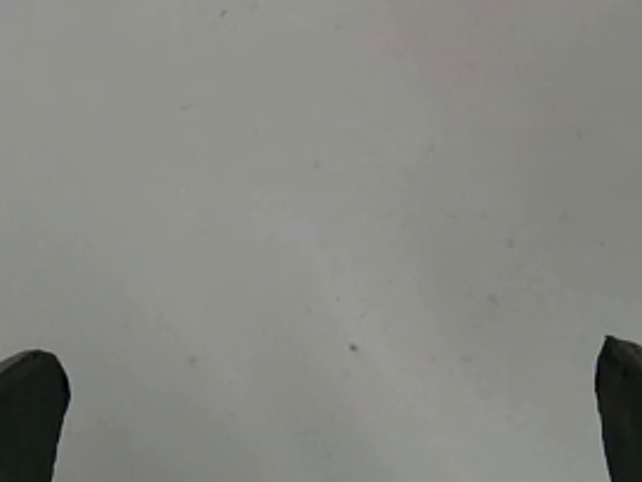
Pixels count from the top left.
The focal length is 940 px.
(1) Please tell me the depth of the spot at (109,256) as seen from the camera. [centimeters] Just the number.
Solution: 34.1
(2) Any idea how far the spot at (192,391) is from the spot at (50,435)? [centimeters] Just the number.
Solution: 17.7
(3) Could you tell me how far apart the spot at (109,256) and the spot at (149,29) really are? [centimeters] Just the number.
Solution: 8.9
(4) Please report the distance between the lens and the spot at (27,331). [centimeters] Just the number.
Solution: 34.1
